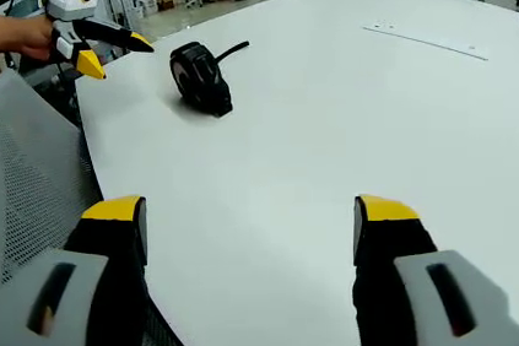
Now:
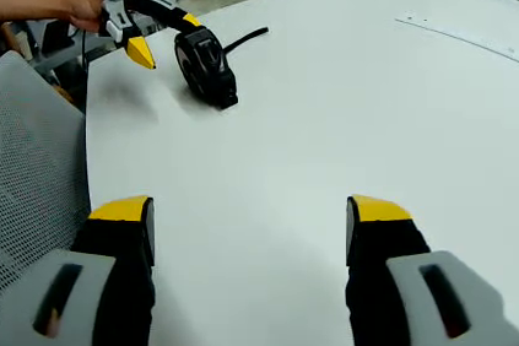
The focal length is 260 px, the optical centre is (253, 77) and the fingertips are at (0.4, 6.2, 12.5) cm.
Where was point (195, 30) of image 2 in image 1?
[190, 46]
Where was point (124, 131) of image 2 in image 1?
[128, 141]
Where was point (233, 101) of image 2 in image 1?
[228, 108]
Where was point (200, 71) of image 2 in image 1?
[198, 83]
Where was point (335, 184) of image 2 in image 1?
[328, 186]
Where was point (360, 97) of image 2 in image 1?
[340, 99]
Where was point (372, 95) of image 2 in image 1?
[351, 96]
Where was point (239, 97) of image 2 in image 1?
[233, 105]
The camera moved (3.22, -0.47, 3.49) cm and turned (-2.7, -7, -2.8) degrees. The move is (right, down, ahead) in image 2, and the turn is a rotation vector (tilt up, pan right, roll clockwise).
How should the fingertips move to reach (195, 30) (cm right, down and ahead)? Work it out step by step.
Same point in image 1: (190, 46)
Lens distortion: small
Without the rotation = (190, 46) rotated by (2.7, 7, 2.8) degrees = (224, 32)
Parallax in x = 224 - 195 = 29 px
Pixels from centre = 224 - 253 = -29 px
Depth = (focal length * move right - pixels from centre * move ahead) / parallax = (260 * 3.22 - (-29) * 3.49) / 29 = (837.2 - (-101.21)) / 29 = 938.41 / 29 = 32.4 cm
Right of the camera: about -7.4 cm
Down from the camera: about -6.1 cm
Offset = (right, down, depth) - fingertips = (-7.4, -6.1, 32.4) - (0.4, 6.2, 12.5) = (-7.8, -12.3, 19.9) cm
Between the fingers? no
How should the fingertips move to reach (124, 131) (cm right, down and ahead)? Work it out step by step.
Same point in image 1: (128, 141)
Lens distortion: large, but it mostly cancels out here
Without the rotation = (128, 141) rotated by (2.7, 7, 2.8) degrees = (164, 120)
Parallax in x = 164 - 124 = 40 px
Pixels from centre = 164 - 253 = -89 px
Depth = (focal length * move right - pixels from centre * move ahead) / parallax = (260 * 3.22 - (-89) * 3.49) / 40 = (837.2 - (-310.61)) / 40 = 1147.81 / 40 = 28.7 cm
Right of the camera: about -15.8 cm
Down from the camera: about 6.7 cm
Offset = (right, down, depth) - fingertips = (-15.8, 6.7, 28.7) - (0.4, 6.2, 12.5) = (-16.2, 0.5, 16.2) cm
Between the fingers? no
